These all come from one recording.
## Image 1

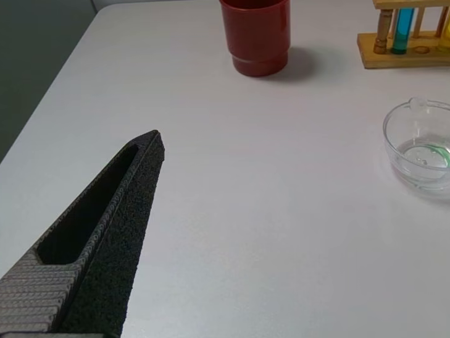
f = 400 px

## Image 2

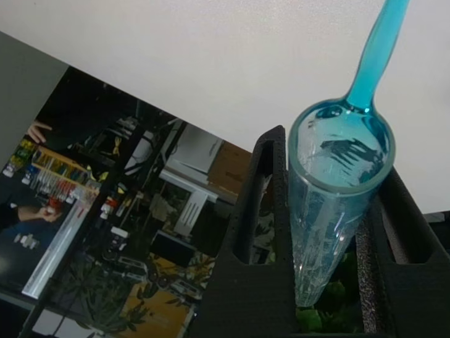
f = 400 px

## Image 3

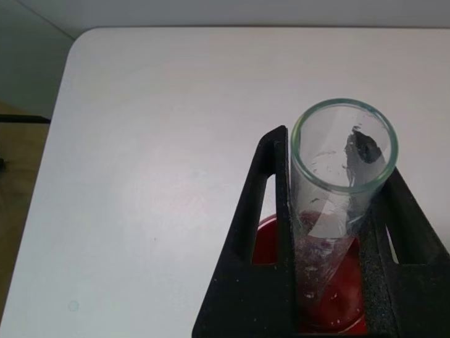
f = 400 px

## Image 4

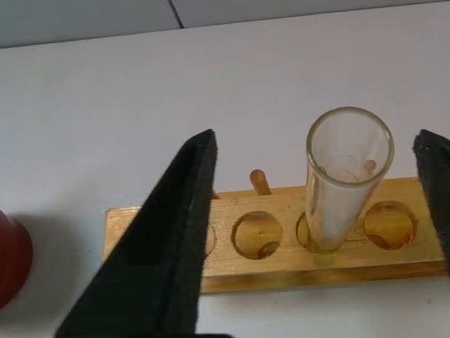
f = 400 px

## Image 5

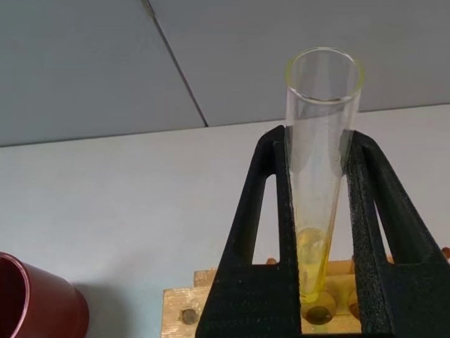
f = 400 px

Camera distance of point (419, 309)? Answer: about 69 millimeters
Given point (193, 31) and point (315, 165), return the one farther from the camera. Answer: point (193, 31)
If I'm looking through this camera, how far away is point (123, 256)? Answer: about 396 millimeters
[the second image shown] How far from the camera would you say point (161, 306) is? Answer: about 3307 millimeters
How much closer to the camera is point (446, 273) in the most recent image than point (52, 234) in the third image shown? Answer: 293 millimeters
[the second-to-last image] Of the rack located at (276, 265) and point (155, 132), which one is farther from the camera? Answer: point (155, 132)
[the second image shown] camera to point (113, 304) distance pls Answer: about 3290 millimeters
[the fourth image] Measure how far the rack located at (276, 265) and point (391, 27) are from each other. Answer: about 238 millimeters
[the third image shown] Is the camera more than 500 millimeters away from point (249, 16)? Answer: no
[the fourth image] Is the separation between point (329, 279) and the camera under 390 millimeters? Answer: yes
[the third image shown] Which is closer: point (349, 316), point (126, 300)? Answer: point (349, 316)
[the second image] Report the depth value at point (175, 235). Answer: about 2876 millimeters
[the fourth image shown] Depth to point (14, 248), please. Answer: about 282 millimeters
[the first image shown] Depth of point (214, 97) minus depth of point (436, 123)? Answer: about 103 millimeters
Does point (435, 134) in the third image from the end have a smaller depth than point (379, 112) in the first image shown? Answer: yes
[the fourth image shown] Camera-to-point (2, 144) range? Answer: about 350 millimeters
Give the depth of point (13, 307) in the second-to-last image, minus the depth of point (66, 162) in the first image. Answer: -136 millimeters
